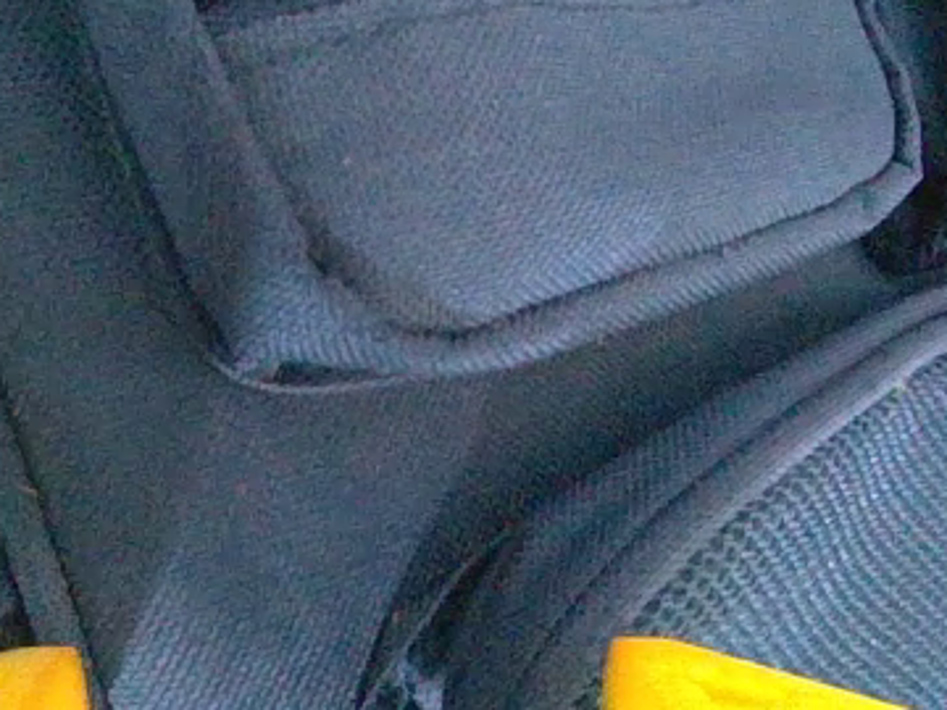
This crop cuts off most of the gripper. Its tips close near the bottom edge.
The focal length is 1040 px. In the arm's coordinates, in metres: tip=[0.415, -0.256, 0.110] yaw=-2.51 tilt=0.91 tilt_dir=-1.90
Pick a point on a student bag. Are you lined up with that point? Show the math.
Student bag: pixel (209, 548)
Where the gripper would land if lowered straight down: (271, 676)
Offset right in the picture ≈ -0.006 m
Offset up in the picture ≈ 0.012 m
Picture right, in the arm's axes = (cos(yaw), sin(yaw)) = (cos(-2.51), sin(-2.51)) = (-0.807, -0.590)
Picture up, in the arm's axes = (-sin(yaw), cos(yaw)) = (0.590, -0.807)
Move = offset right × picture right + offset up × picture up = -0.006 × (-0.807, -0.590) + 0.012 × (0.590, -0.807) = (0.012, -0.006) m
Goal = tip + move = (0.415, -0.256) + (0.012, -0.006) = (0.427, -0.262) m
Length of the move = √(0.012² + (-0.006)²) = 0.013 m
Lined up (within 0.02 m)? 0.013 < 0.02, so yes
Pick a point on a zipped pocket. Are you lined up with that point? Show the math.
Zipped pocket: pixel (551, 140)
Where the gripper would land if lowered straight down: (271, 676)
Offset right in the picture ≈ 0.023 m
Offset up in the picture ≈ 0.052 m
Picture right, in the arm's axes = (cos(yaw), sin(yaw)) = (cos(-2.51), sin(-2.51)) = (-0.807, -0.590)
Picture up, in the arm's axes = (-sin(yaw), cos(yaw)) = (0.590, -0.807)
Move = offset right × picture right + offset up × picture up = 0.023 × (-0.807, -0.590) + 0.052 × (0.590, -0.807) = (0.012, -0.056) m
Goal = tip + move = (0.415, -0.256) + (0.012, -0.056) = (0.427, -0.312) m
Length of the move = √(0.012² + (-0.056)²) = 0.057 m
Lined up (within 0.02 m)? 0.057 ≥ 0.02, so no
